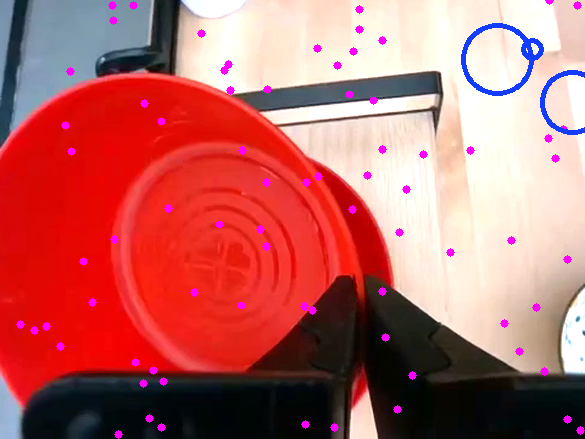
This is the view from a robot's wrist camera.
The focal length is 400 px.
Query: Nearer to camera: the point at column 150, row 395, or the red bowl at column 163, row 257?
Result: the point at column 150, row 395
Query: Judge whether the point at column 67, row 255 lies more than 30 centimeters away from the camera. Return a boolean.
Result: false
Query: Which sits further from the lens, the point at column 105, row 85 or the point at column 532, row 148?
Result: the point at column 532, row 148
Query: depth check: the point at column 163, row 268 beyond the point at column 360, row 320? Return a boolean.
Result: true
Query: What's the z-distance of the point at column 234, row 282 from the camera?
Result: 15.4 centimeters
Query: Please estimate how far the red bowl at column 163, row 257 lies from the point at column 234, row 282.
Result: 3.1 centimeters
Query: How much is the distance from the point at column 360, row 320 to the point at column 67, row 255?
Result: 12.0 centimeters
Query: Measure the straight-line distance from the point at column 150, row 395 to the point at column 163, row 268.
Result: 13.1 centimeters
